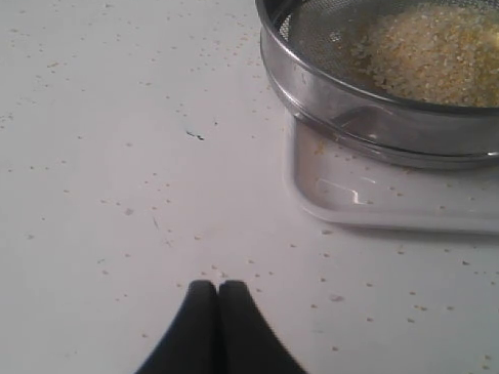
**Question:** Could the fingertips reach the sieve at (x=317, y=5) by traveling at most 200 mm in a straight line? Return a boolean.
**Answer:** false

**Question:** Does a forward translation of 100 mm leave the gripper's fingertips short of the point level with the white tray at (x=344, y=188)? Return a boolean.
**Answer:** true

**Question:** Does the white tray at (x=344, y=188) have to shift right or left so it's in the horizontal middle of the photo?
**Answer:** left

**Question:** In the image, is the white tray at (x=344, y=188) down or up with respect to the sieve at (x=317, y=5)?
**Answer:** down

